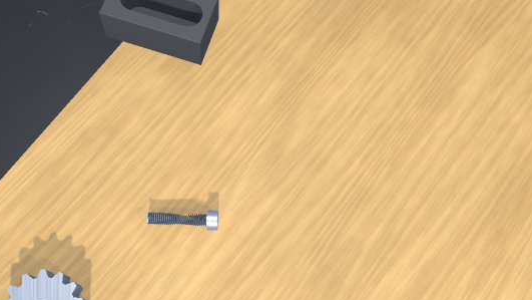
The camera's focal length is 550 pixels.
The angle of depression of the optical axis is 69°.
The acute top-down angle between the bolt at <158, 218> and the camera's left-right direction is 0°.
